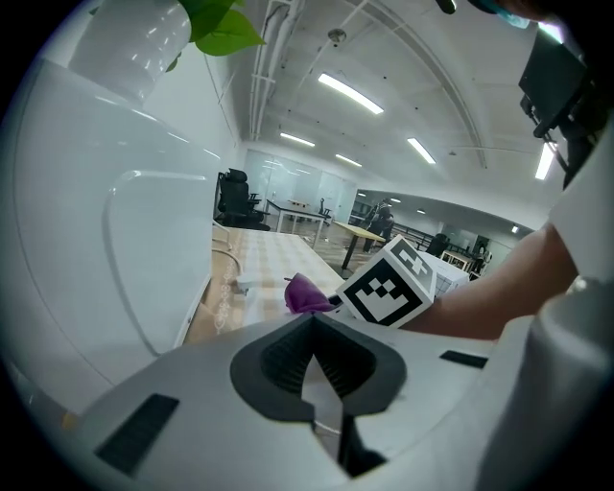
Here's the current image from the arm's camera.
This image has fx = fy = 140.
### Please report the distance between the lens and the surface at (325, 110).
3.32 meters

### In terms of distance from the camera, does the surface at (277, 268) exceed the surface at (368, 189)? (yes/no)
No

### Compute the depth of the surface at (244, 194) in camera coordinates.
1.95 meters

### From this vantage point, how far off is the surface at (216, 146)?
2.03 meters

